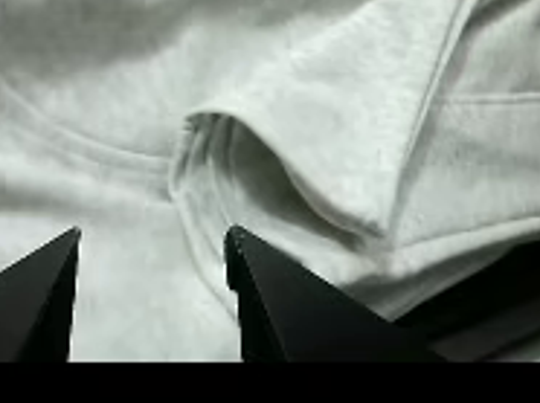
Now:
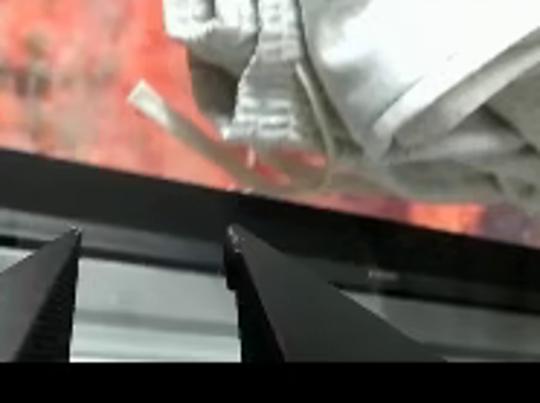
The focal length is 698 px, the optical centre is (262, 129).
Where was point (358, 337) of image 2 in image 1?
on the gripper
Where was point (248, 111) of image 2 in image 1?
out of view
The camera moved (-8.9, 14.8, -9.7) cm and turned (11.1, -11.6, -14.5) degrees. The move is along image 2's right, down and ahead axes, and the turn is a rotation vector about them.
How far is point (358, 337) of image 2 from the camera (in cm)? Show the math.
Same point in image 1: it moves with the camera, so can't triangulate
Estimated depth ≈ 10.7 cm
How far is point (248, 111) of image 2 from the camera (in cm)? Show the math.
Same point in image 1: out of view, so can't triangulate
Estimated depth ≈ 33.0 cm
